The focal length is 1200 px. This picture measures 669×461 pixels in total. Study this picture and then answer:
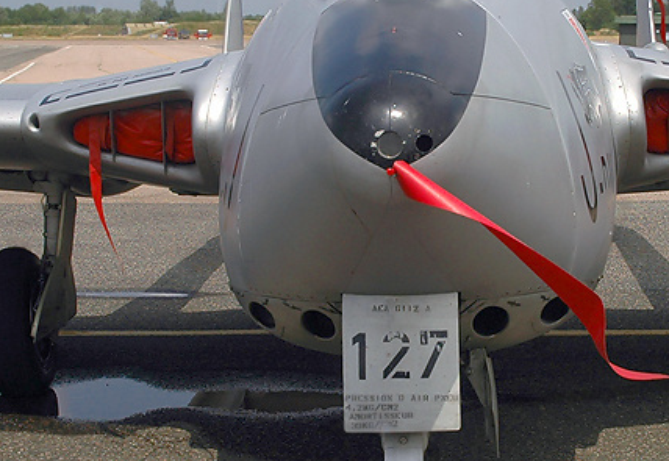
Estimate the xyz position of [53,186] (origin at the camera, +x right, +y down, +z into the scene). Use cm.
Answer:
(-164, -25, 720)

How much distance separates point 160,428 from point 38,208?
9493 millimetres

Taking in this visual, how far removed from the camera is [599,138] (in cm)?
438

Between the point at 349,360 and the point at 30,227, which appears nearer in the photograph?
the point at 349,360

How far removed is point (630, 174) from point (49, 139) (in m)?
2.82

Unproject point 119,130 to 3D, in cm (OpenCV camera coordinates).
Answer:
(-100, -47, 572)

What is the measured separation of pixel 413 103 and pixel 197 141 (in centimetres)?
223

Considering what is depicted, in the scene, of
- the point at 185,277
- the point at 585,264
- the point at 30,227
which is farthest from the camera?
the point at 30,227

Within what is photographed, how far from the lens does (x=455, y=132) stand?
3286 millimetres

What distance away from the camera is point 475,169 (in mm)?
3335

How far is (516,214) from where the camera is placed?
3.49 m

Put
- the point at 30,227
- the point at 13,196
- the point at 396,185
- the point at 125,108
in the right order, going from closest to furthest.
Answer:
the point at 396,185, the point at 125,108, the point at 30,227, the point at 13,196

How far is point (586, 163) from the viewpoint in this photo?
13.2ft

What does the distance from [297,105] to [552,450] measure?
9.61 feet

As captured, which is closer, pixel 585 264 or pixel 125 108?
pixel 585 264

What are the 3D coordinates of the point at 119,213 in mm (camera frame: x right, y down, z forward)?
(-2581, -203, 14768)

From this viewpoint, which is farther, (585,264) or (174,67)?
(174,67)

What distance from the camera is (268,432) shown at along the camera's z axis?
20.4 ft

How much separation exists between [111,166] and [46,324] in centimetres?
175

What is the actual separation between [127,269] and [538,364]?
16.2 feet

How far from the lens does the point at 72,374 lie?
768cm

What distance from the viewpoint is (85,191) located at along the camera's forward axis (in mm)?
7497

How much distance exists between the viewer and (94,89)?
598 centimetres
